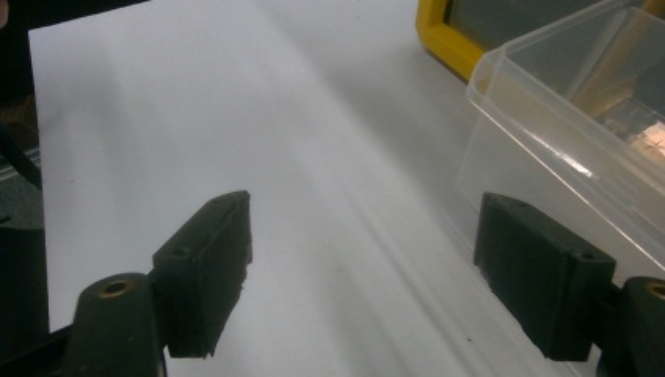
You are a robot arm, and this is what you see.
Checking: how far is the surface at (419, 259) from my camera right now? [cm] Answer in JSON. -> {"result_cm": 18.3}
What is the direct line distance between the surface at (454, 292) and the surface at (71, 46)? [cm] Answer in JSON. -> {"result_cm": 37.1}
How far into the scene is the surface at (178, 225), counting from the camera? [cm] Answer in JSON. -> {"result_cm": 20.0}
